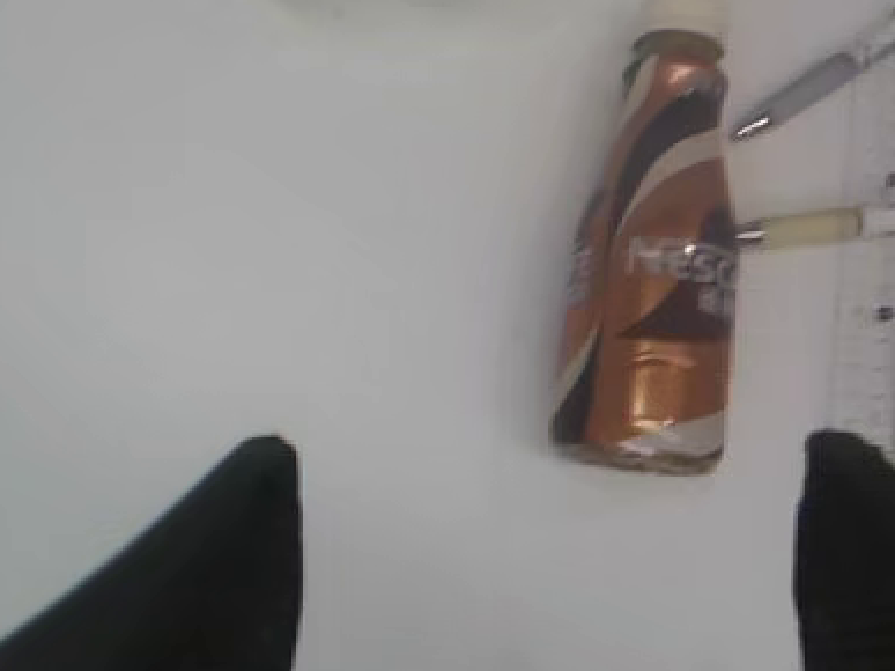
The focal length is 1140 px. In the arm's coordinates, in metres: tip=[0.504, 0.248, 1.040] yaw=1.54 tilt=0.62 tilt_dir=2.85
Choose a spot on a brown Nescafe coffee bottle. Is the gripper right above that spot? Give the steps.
Brown Nescafe coffee bottle: pixel (651, 295)
Going straight down, the gripper lands at: (395, 490)
Gap right in the picture ≈ 0.074 m
Gap up in the picture ≈ 0.060 m
Picture right, in the arm's axes = (cos(yaw), sin(yaw)) = (cos(1.54), sin(1.54)) = (0.031, 1.000)
Picture up, in the arm's axes = (-sin(yaw), cos(yaw)) = (-1.000, 0.031)
Move = gap right × picture right + gap up × picture up = 0.074 × (0.031, 1.000) + 0.060 × (-1.000, 0.031) = (-0.058, 0.076) m
New position = tip + move = (0.504, 0.248) + (-0.058, 0.076) = (0.446, 0.324) m
Length of the move = √((-0.058)² + 0.076²) = 0.096 m
Lined up (within 0.02 m)? 0.096 ≥ 0.02, so no
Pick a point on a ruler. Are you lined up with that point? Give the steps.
Ruler: pixel (886, 109)
Going straight down, the gripper lands at: (395, 490)
Gap right in the picture ≈ 0.184 m
Gap up in the picture ≈ 0.144 m
Picture right, in the arm's axes = (cos(yaw), sin(yaw)) = (cos(1.54), sin(1.54)) = (0.031, 1.000)
Picture up, in the arm's axes = (-sin(yaw), cos(yaw)) = (-1.000, 0.031)
Move = gap right × picture right + gap up × picture up = 0.184 × (0.031, 1.000) + 0.144 × (-1.000, 0.031) = (-0.138, 0.188) m
New position = tip + move = (0.504, 0.248) + (-0.138, 0.188) = (0.366, 0.436) m
Length of the move = √((-0.138)² + 0.188²) = 0.233 m
Lined up (within 0.02 m)? 0.233 ≥ 0.02, so no
